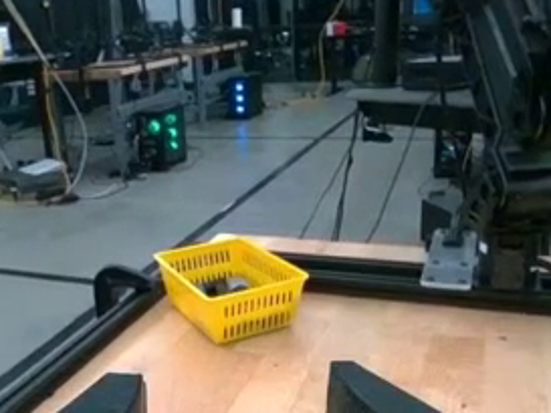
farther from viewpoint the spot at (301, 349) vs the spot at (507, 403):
the spot at (301, 349)
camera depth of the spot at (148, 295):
72 centimetres
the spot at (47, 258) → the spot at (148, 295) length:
282 centimetres
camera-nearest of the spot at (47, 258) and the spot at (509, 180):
the spot at (509, 180)
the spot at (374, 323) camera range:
68 centimetres
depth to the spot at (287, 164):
507 centimetres
